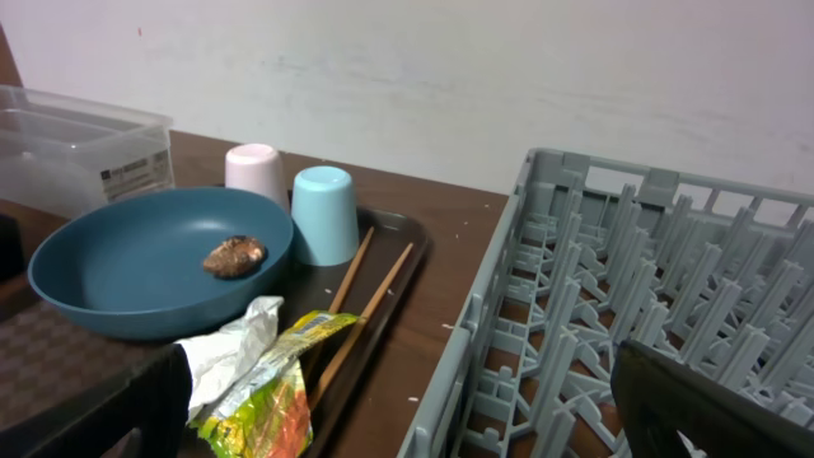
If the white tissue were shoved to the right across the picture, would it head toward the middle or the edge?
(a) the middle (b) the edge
a
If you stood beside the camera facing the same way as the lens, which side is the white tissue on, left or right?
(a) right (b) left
b
